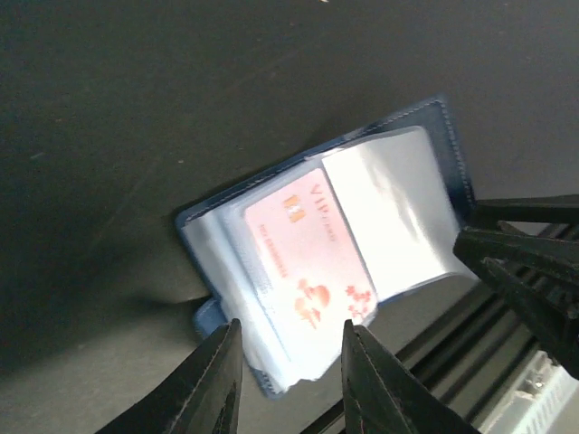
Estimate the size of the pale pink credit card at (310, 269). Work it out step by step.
Actual size ≈ 7.5 cm
Opposite edges: (277, 190), (335, 326)
Size in pixels = √((335 − 277)² + (326 − 190)²) = 148 px
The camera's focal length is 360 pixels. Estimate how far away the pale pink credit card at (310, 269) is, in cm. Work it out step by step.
Depth = focal length × actual size ÷ size in pixels = 360 × 7.5 ÷ 148 = 18.2 cm
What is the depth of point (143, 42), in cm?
15.2
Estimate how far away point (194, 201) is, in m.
0.161
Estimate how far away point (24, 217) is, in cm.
12.6
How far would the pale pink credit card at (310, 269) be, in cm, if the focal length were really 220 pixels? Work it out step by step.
Depth = focal length × actual size ÷ size in pixels = 220 × 7.5 ÷ 148 = 11.1 cm
